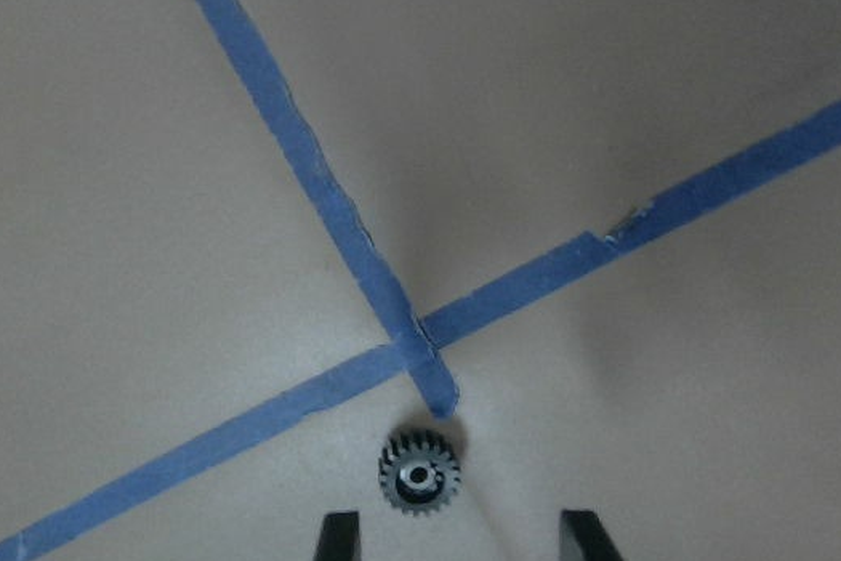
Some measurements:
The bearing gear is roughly 2.4 cm across.
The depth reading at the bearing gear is 23.3 cm.
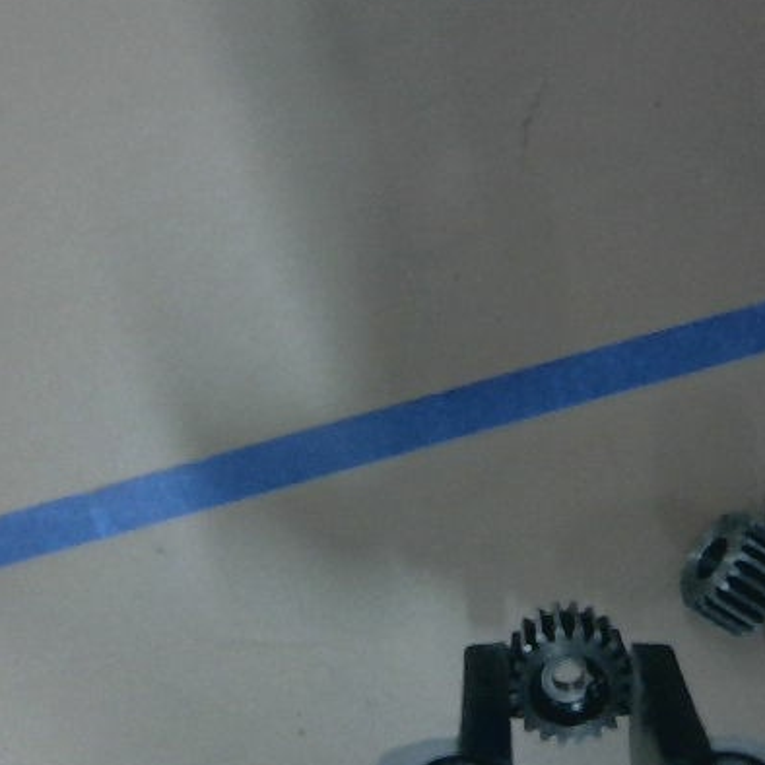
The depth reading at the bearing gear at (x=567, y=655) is 15.0 cm.
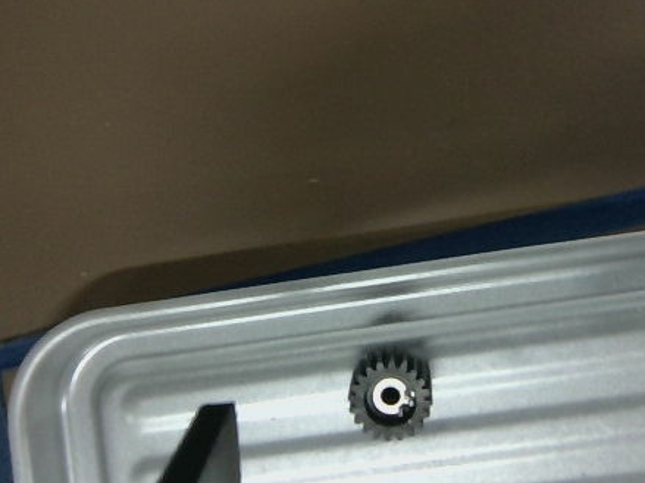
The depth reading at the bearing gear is 18.4 cm.
